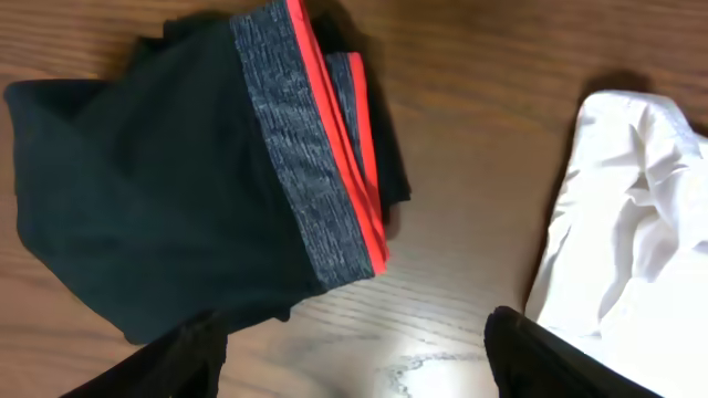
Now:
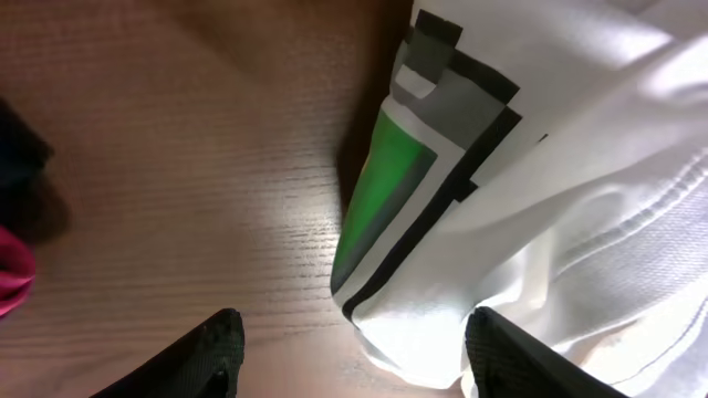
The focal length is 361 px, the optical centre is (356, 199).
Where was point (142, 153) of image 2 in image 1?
[460, 205]
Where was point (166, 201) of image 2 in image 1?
[459, 237]
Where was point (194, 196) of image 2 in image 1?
[477, 238]
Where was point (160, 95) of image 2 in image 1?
[487, 178]
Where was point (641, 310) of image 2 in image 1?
out of view
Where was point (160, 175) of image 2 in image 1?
[464, 221]
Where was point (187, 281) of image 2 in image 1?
[444, 293]
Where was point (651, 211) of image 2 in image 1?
out of view
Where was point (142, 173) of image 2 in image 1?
[454, 217]
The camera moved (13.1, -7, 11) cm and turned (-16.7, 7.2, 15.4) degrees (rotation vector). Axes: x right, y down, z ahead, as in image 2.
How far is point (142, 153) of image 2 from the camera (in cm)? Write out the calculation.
Same point in image 1: (460, 205)
Lens distortion: small
With the camera's turn undone = (460, 205) rotated by (16.7, -7.2, -15.4) degrees = (400, 77)
Parallax in x = 400 - 142 = 258 px
Pixels from centre = 400 - 356 = 44 px
Depth = (focal length * move right - pixels from centre * move ahead) / parallax = (361 * 13.1 - 44 * 11) / 258 = (4729.1 - 484) / 258 = 4245.1 / 258 = 16.5 cm
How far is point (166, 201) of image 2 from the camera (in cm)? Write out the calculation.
Same point in image 1: (459, 237)
Lens distortion: small
With the camera's turn undone = (459, 237) rotated by (16.7, -7.2, -15.4) degrees = (405, 110)
Parallax in x = 405 - 166 = 239 px
Pixels from centre = 405 - 356 = 49 px
Depth = (focal length * move right - pixels from centre * move ahead) / parallax = (361 * 13.1 - 49 * 11) / 239 = (4729.1 - 539) / 239 = 4190.1 / 239 = 17.5 cm
